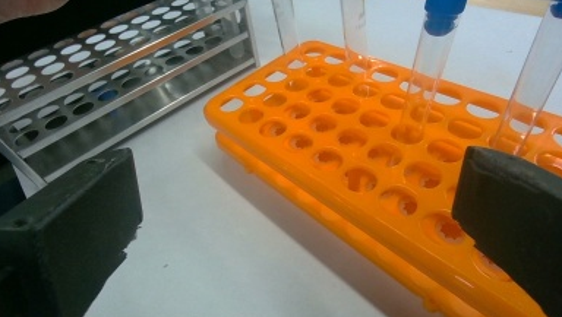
camera-to-point at (553, 237) distance = 63 mm.
range delta the point at (488, 65) minus the point at (248, 158) = 85 mm.
direct distance the point at (248, 158)–the point at (553, 237) = 174 mm.
the point at (60, 240) → the point at (199, 177) length = 193 mm.
lens-to-point at (199, 177) distance = 250 mm.
viewer distance to the point at (60, 240) = 58 mm.
